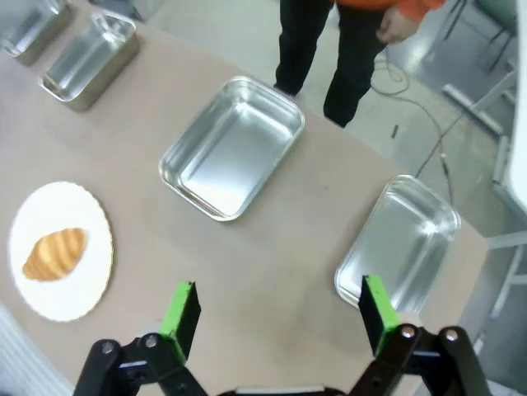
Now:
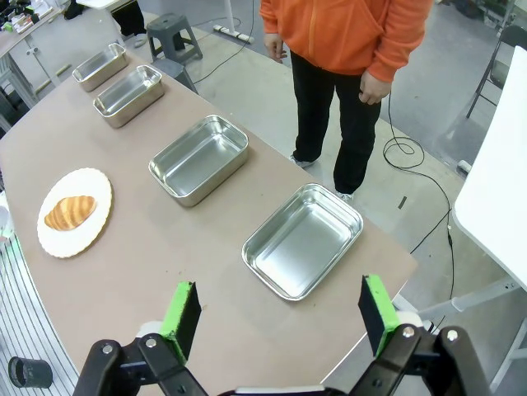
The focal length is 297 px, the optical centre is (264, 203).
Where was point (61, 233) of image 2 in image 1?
[52, 285]
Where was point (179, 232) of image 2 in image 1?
[225, 259]
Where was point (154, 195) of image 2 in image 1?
[170, 208]
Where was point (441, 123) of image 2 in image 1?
[421, 45]
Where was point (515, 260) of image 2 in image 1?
out of view
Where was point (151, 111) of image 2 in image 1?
[126, 78]
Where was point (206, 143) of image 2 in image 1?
[225, 118]
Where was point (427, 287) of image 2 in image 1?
hidden
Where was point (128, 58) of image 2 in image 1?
[74, 8]
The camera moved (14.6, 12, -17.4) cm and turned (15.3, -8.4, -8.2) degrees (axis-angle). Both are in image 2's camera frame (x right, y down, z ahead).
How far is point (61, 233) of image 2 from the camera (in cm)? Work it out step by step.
Same point in image 1: (52, 285)
Lens distortion: too large to triangulate
Depth by eye ≈ 54.7 cm
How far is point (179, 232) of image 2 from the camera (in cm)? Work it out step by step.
Same point in image 1: (225, 259)
Lens distortion: small
With the camera's turn undone = (225, 259) rotated by (-15.3, 8.4, 8.2) degrees = (253, 343)
Parallax in y = 343 - 232 = 111 px
Pixels from centre = 343 - 203 = 140 px
Depth = (focal length * move down - pixels from centre * move ahead) / parallax = (297 * 12 - 140 * (-17.4)) / 111 = (3564 - (-2436)) / 111 = 6000 / 111 = 54.1 cm
